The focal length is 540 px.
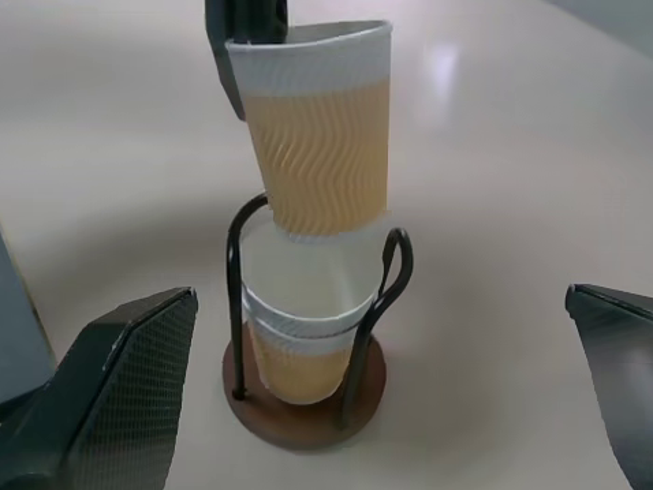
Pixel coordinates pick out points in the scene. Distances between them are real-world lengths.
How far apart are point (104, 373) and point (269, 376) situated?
0.245 m

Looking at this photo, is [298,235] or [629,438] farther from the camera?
[298,235]

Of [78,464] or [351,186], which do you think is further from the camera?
[351,186]

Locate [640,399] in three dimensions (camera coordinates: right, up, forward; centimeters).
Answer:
(4.7, -2.3, 7.9)

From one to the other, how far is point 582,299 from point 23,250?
0.401 m

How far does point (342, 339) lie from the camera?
264mm

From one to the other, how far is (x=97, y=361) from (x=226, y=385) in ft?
0.887

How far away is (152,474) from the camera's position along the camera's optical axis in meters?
0.078

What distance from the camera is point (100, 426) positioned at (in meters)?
0.063

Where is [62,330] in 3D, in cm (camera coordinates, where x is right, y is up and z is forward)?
(-17.2, -5.6, 34.9)

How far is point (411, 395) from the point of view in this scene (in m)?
0.338

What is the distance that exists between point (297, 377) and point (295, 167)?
12.9cm

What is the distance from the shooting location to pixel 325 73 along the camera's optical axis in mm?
188

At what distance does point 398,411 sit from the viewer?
330 mm

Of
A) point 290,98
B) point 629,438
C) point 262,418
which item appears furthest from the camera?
point 262,418

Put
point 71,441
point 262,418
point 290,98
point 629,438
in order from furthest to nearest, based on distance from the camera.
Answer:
point 262,418 → point 290,98 → point 629,438 → point 71,441

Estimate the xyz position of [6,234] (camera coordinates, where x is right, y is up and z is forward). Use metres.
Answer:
(-0.240, 0.008, 0.404)

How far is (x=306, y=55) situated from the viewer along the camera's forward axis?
184 mm

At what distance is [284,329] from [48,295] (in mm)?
204

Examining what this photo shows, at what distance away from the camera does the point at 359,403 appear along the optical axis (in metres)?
0.325

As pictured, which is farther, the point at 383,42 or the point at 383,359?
the point at 383,359

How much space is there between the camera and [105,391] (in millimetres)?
65

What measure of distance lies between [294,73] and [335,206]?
0.189 ft
